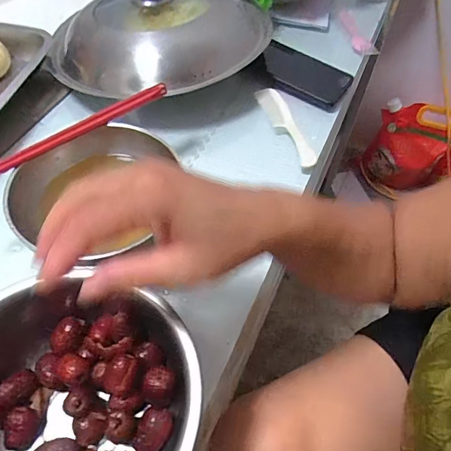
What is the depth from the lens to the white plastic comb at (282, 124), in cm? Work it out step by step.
Edges: (263, 89), (312, 167)
Physical size parallel to the image plane ≈ 12.1 cm
Size in pixels = √((312 − 263)² + (167 − 89)²) = 92 px
Focal length ≈ 380 px
Depth = focal length × physical size / size in pixels = 380 × 12.1 / 92 = 50.0 cm
